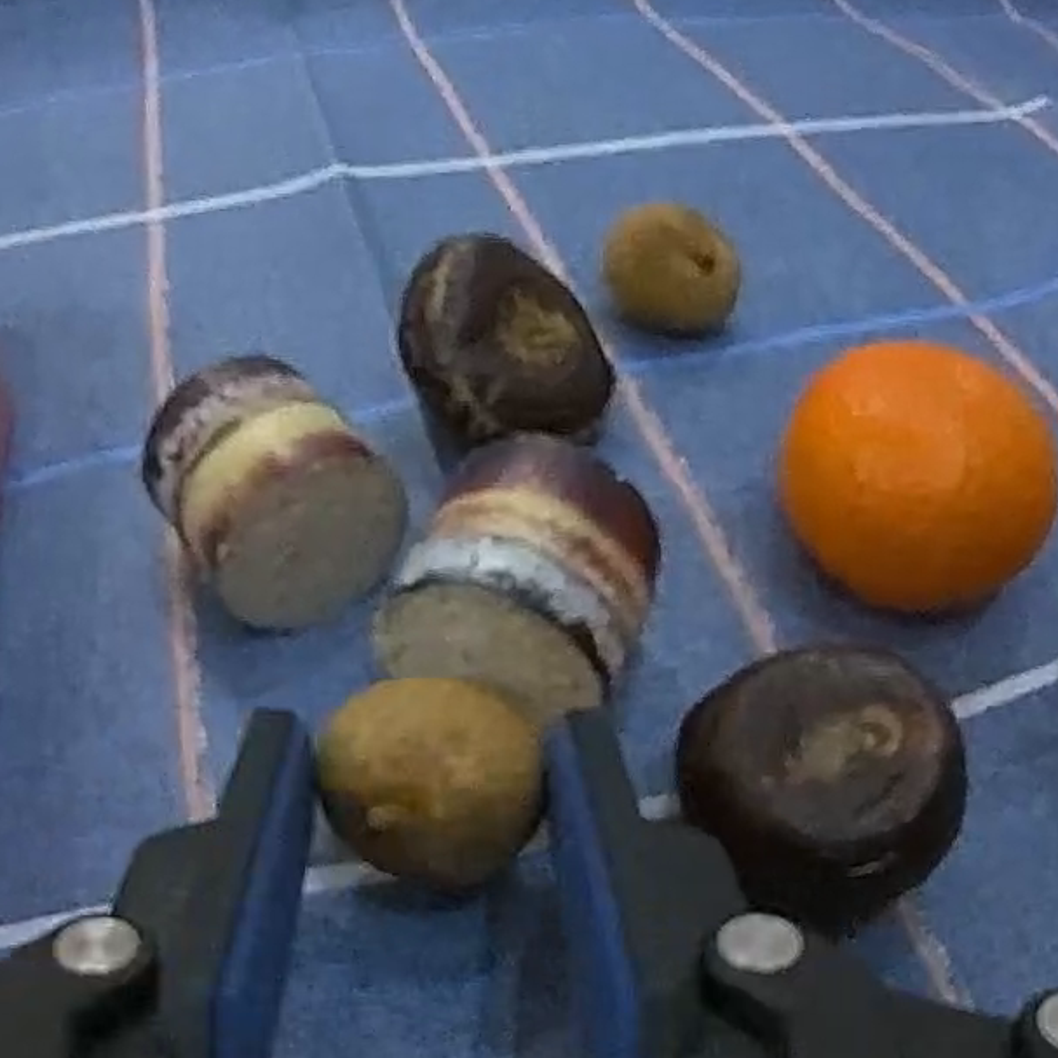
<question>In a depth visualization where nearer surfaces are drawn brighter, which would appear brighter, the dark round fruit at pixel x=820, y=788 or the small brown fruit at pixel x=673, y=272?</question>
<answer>the dark round fruit</answer>
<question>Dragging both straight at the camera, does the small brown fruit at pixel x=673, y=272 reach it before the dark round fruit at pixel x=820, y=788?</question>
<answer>no</answer>
